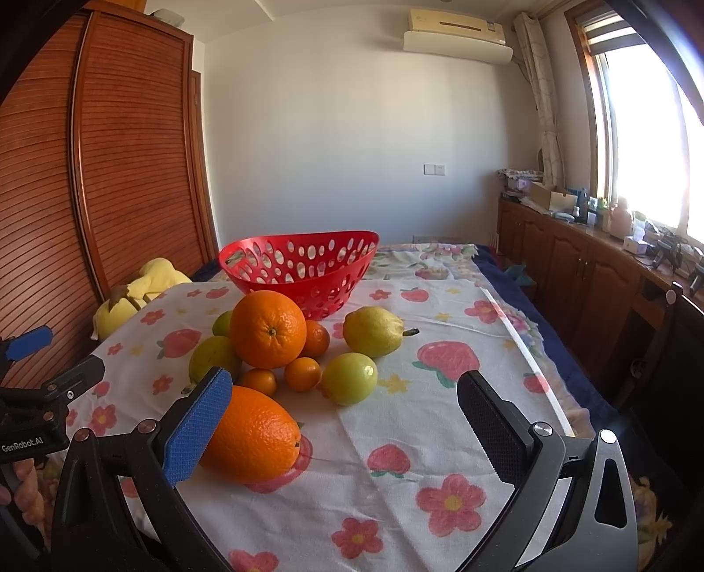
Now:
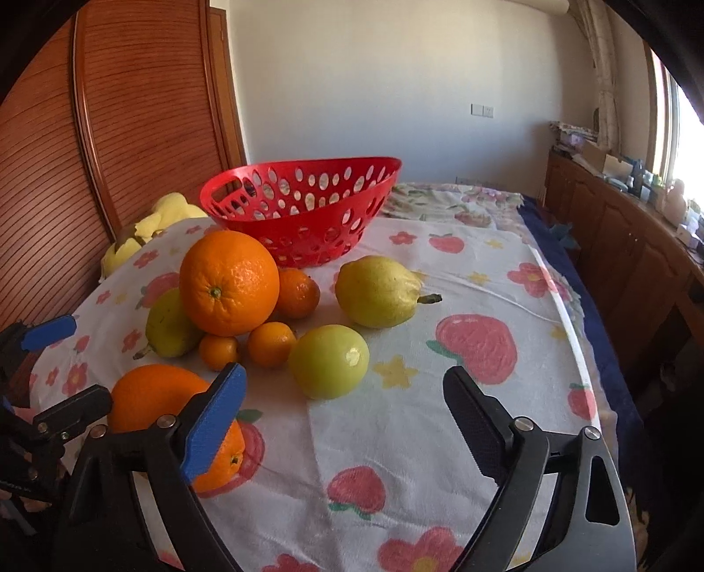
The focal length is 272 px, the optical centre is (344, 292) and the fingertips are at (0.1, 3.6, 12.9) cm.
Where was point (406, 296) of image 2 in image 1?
[395, 331]
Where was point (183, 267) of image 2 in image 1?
[235, 316]
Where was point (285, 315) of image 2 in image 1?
[308, 353]
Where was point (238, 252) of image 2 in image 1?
[284, 304]
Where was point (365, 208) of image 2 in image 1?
[357, 273]
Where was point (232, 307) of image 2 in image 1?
[284, 342]
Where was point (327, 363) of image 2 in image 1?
[352, 376]
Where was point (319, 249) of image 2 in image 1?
[322, 306]
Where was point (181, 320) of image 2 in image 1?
[227, 359]
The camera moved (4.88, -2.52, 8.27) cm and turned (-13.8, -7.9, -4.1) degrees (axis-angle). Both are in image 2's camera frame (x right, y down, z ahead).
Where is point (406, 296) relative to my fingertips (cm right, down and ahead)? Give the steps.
Match in image 1: (395, 331)
Lens distortion: small
Corrected for the turn = (395, 331) rotated by (13.8, 7.9, 4.1) degrees = (434, 270)
Disparity in x = 434 - 406 = 28 px
Pixels from centre = 434 - 344 = 90 px
Depth = (focal length × move right - pixels from centre × move ahead) / disparity = (272 × 4.88 - 90 × 8.27) / 28 = (1327.36 - 744.3) / 28 = 583.06 / 28 = 20.8 cm
Right of the camera = (x - centre x) × depth / focal length = (406 - 344) × 20.8 / 272 = 4.7 cm
Down from the camera = (y - centre y) × depth / focal length = (296 - 292) × 20.8 / 272 = 0.3 cm
Offset = (right, down, depth) - fingertips = (4.7, 0.3, 20.8) - (0.1, 3.6, 12.9) = (4.6, -3.3, 7.9) cm
Between the fingers? no
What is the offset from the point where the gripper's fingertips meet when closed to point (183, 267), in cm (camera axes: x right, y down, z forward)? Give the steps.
Match in image 1: (235, 316)
Lens distortion: too large to triangulate
Depth ≈ 16.0 cm
Right of the camera ≈ -11.0 cm
Down from the camera ≈ -1.6 cm
Offset = (right, down, depth) - fingertips = (-11.0, -1.6, 16.0) - (0.1, 3.6, 12.9) = (-11.1, -5.2, 3.1) cm
Between the fingers? no
